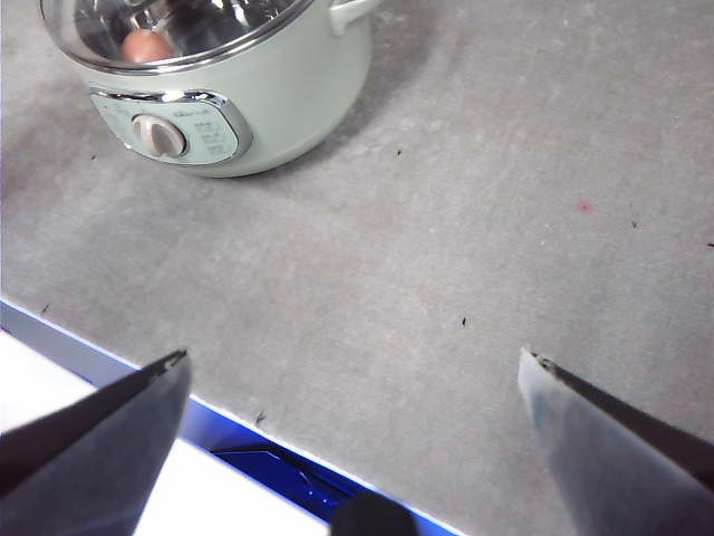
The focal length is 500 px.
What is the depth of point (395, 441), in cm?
33.5
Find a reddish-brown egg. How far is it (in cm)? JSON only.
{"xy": [143, 46], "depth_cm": 41.4}
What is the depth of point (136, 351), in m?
0.391
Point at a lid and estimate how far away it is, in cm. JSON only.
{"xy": [202, 27], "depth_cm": 45.8}
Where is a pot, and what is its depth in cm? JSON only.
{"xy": [291, 91], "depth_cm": 36.9}
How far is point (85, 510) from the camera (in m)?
0.087
